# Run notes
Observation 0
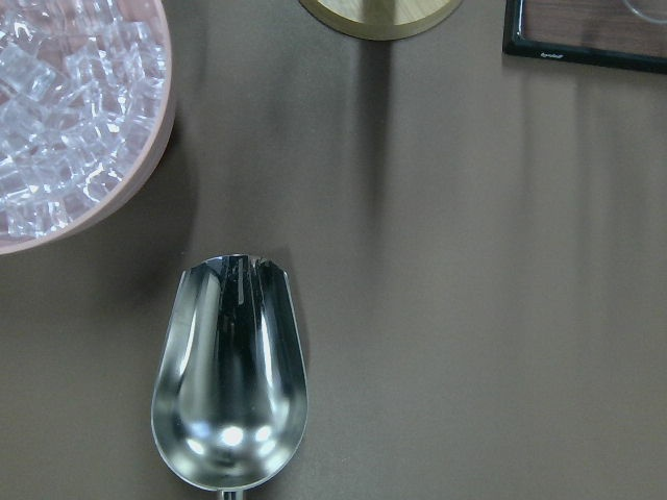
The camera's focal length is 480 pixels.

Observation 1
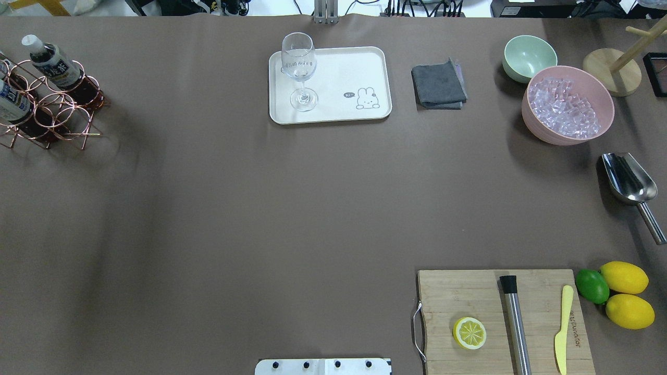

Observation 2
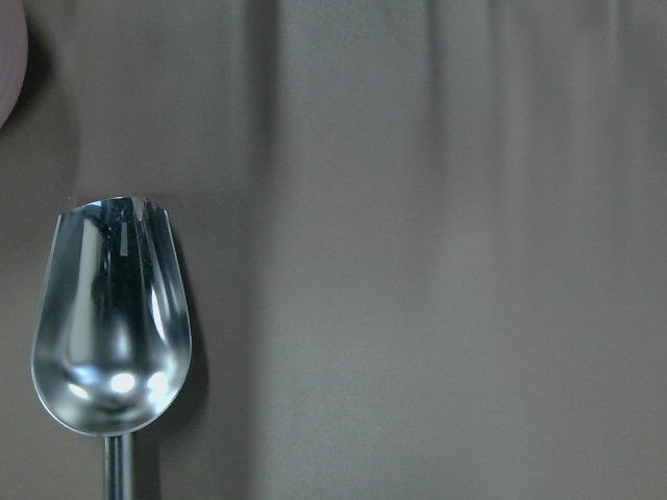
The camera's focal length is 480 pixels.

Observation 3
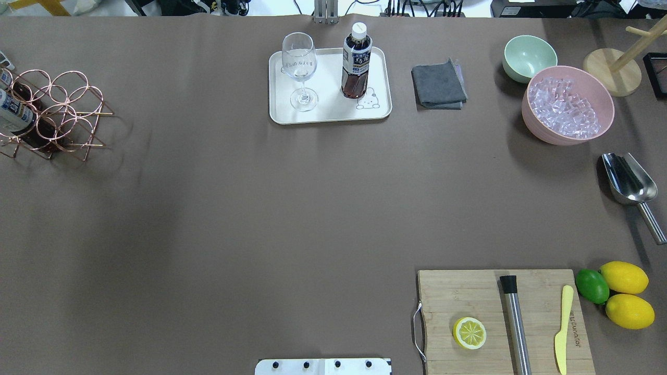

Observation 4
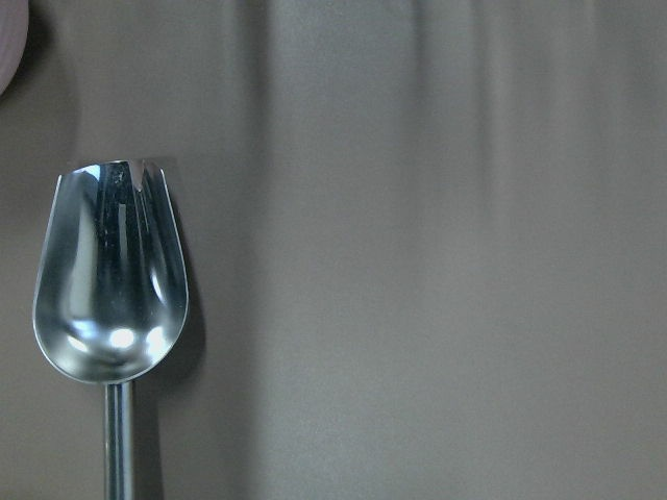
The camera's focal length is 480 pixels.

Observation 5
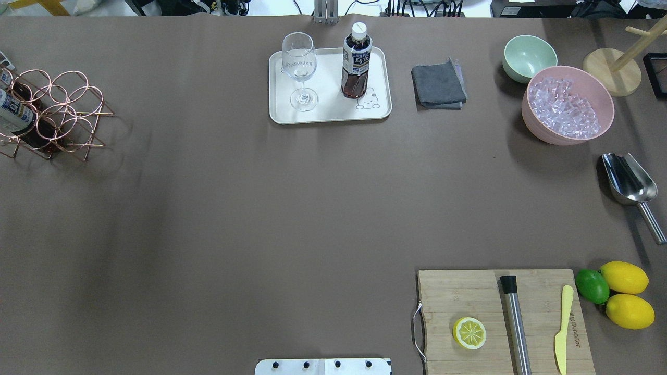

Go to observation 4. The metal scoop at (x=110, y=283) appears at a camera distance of 30.9cm.
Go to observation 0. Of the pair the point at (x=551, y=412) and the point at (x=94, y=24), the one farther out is the point at (x=551, y=412).
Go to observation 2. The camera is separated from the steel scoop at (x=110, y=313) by 30.0cm.
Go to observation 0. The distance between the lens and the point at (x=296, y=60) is 35.2cm.
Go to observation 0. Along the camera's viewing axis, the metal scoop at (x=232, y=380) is 31.2cm out.
